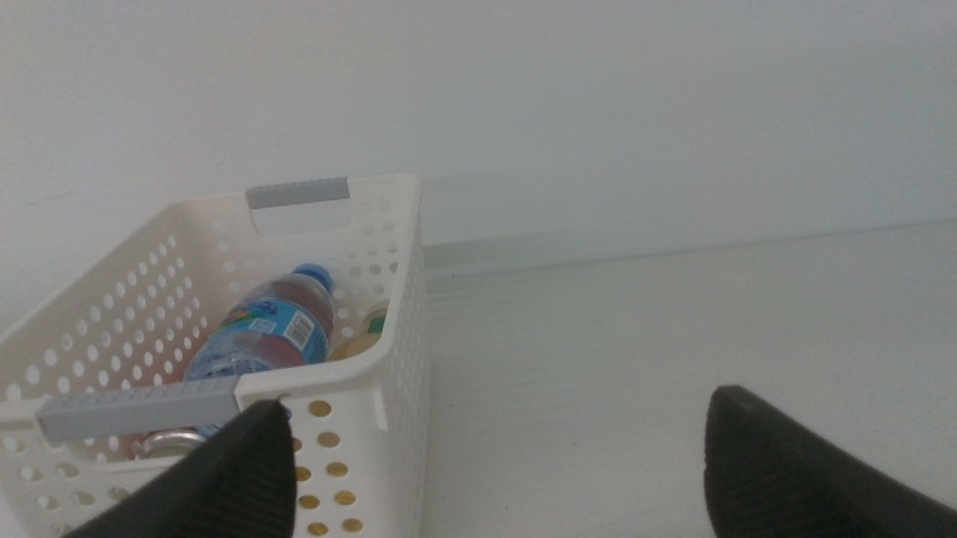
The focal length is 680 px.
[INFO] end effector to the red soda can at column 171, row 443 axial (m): 0.110
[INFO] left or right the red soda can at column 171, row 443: left
